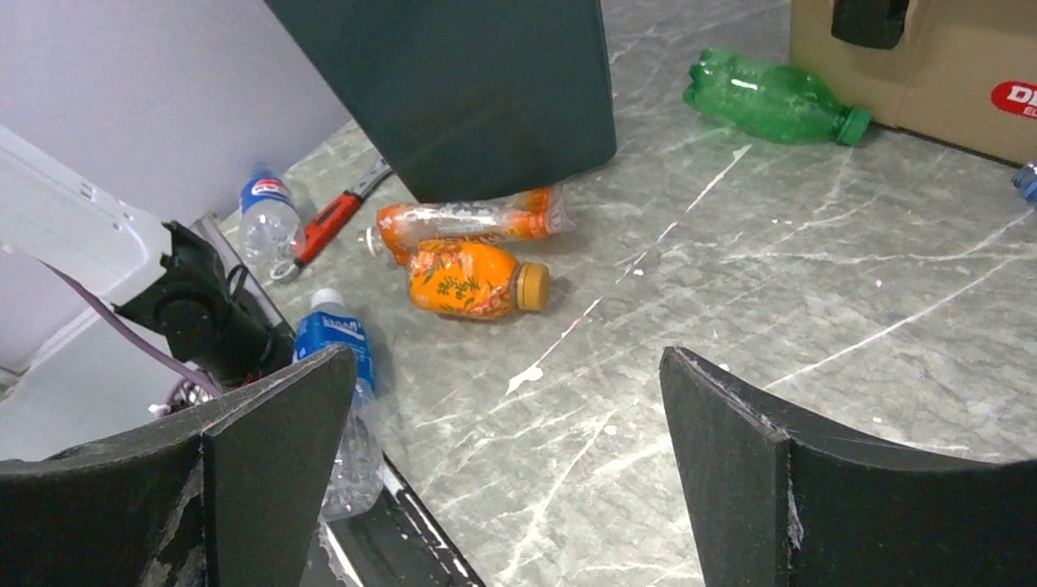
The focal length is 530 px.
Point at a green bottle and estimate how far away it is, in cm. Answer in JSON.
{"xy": [771, 99], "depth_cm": 47.2}
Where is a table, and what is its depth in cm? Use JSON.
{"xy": [503, 476], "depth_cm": 38.9}
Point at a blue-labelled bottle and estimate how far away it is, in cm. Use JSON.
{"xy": [328, 329], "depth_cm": 44.8}
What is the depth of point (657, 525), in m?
0.34
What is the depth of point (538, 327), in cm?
45.5
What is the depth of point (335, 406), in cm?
13.6
